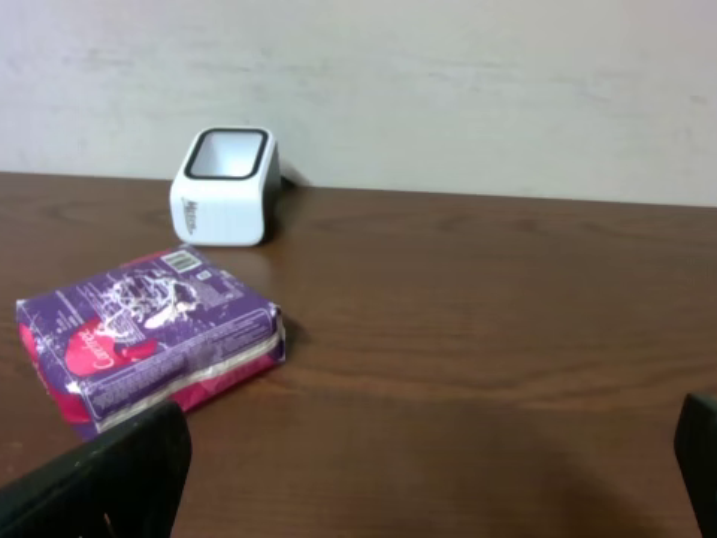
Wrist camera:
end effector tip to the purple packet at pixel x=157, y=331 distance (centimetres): 24
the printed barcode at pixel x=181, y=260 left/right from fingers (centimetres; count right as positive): -18
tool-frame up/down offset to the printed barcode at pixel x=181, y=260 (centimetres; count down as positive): 7
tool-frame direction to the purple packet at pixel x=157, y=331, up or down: down
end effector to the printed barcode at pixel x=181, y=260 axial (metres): 0.25
